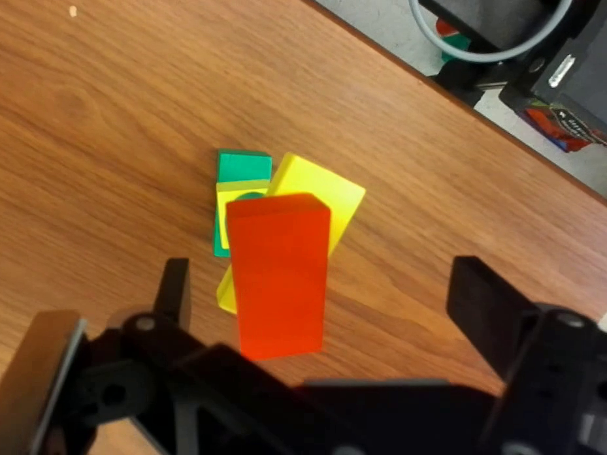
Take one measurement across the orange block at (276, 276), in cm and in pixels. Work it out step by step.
Physical size ≈ 2.8 cm
Opposite edges: (234, 281), (326, 271)
Size in the image = √((326 - 234)² + (281 - 271)²) = 93 px
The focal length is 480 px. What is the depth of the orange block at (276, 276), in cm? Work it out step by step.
Distance from the camera = focal length · physical size / size in the image = 480 · 2.8 / 93 = 14.5 cm
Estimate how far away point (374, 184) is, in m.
0.303
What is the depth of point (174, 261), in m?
0.148
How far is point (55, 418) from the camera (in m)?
0.087
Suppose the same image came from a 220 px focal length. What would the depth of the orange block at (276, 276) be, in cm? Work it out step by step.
Distance from the camera = focal length · physical size / size in the image = 220 · 2.8 / 93 = 6.6 cm
